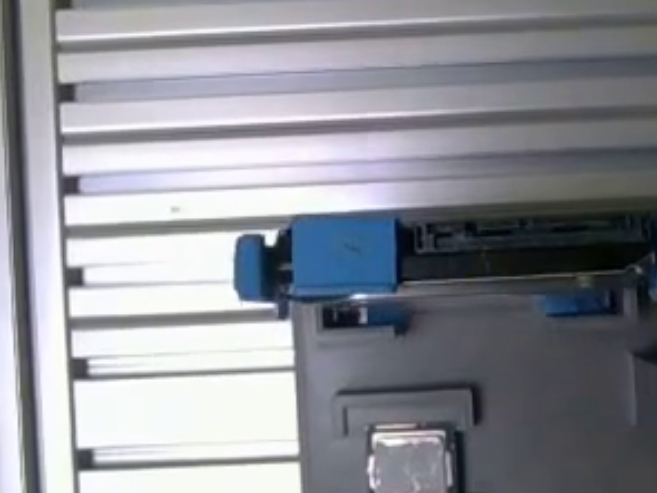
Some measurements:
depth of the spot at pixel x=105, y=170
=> I'd say 0.403 m.
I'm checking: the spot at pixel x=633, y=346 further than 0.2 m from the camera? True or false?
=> true
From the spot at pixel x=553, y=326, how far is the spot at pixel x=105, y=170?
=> Roughly 0.204 m.
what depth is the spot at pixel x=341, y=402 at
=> Close to 0.363 m.
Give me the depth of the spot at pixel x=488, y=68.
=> 0.378 m.
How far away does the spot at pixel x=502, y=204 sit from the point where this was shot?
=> The camera is 0.374 m from the spot at pixel x=502, y=204.
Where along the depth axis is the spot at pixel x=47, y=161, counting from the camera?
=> I'd say 0.406 m.
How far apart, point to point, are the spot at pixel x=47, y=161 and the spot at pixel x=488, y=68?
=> Roughly 0.194 m.
